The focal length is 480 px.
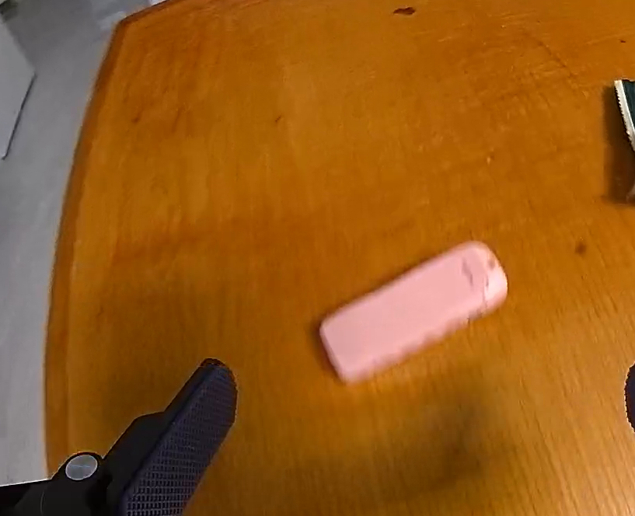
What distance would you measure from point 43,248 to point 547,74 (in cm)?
91.5

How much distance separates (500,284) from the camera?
0.146 metres

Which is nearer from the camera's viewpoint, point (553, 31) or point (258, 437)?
point (258, 437)

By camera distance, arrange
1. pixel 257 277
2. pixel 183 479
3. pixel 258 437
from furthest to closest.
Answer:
pixel 257 277, pixel 258 437, pixel 183 479

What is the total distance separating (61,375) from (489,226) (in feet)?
0.630

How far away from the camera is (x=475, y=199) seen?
180mm

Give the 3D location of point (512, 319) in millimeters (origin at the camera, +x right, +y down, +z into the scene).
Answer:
(66, 21, 154)

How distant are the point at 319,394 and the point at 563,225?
0.110 metres

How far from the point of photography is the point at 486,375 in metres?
0.147

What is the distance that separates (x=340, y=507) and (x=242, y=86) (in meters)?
0.208

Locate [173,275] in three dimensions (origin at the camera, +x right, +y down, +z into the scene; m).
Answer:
(-0.061, 0.007, 0.197)

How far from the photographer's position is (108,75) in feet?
0.972

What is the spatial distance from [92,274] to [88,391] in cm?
5.5

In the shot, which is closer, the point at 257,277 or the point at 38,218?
the point at 257,277

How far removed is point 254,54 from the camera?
0.263 meters

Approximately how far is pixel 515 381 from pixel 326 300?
7.2cm

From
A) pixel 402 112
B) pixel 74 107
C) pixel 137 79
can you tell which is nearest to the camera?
pixel 402 112

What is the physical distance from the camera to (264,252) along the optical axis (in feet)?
0.628

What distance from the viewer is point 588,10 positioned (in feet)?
0.748

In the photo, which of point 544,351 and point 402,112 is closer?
point 544,351

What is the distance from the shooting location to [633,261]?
0.151 metres

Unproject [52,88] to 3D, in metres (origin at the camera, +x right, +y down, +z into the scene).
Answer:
(-0.762, -0.441, 1.128)

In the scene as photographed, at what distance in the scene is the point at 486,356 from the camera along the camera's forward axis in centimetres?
15.0
